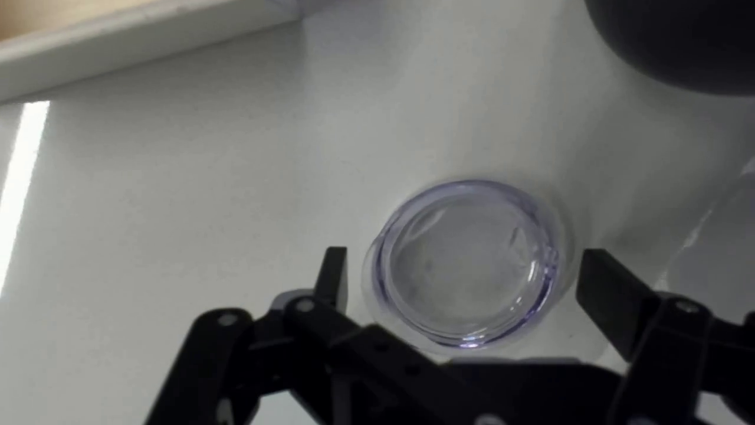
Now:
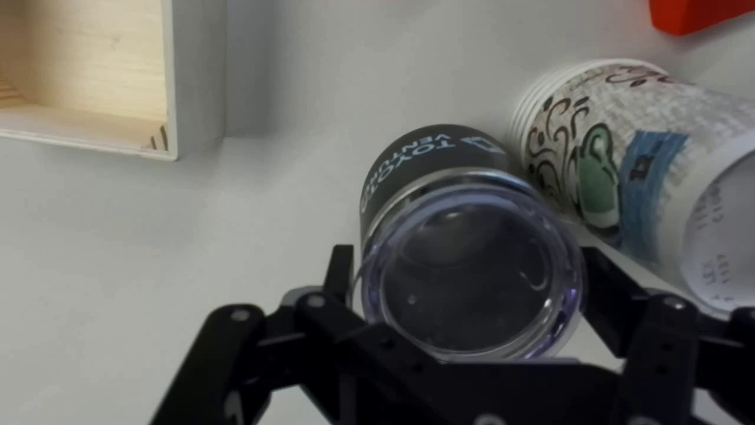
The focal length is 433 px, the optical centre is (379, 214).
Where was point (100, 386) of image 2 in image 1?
out of view
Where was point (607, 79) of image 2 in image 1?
out of view
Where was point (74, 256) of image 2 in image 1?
[157, 301]
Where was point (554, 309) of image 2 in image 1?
moved
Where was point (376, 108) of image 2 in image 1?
out of view
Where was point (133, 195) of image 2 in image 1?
[205, 174]
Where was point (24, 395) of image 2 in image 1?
out of view
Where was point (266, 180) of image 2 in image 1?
[392, 68]
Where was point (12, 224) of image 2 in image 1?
[62, 284]
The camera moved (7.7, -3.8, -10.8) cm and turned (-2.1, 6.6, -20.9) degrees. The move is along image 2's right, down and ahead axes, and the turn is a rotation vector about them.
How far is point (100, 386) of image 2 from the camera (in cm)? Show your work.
Match in image 1: out of view, so can't triangulate
Depth ≈ 33.3 cm
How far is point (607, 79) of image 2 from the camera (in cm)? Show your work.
Match in image 1: out of view, so can't triangulate
Depth ≈ 19.6 cm
